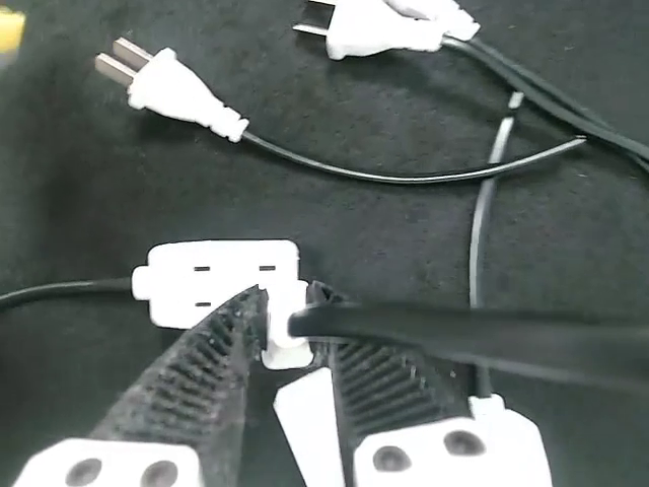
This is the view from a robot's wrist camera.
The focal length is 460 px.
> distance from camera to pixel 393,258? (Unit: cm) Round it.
Approx. 18 cm
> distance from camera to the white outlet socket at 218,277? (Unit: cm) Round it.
Approx. 15 cm
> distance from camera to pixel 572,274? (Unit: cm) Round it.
Approx. 18 cm
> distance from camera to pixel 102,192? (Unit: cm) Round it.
Approx. 17 cm
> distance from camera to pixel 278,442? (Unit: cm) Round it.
Approx. 17 cm
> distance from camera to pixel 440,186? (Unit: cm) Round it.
Approx. 18 cm
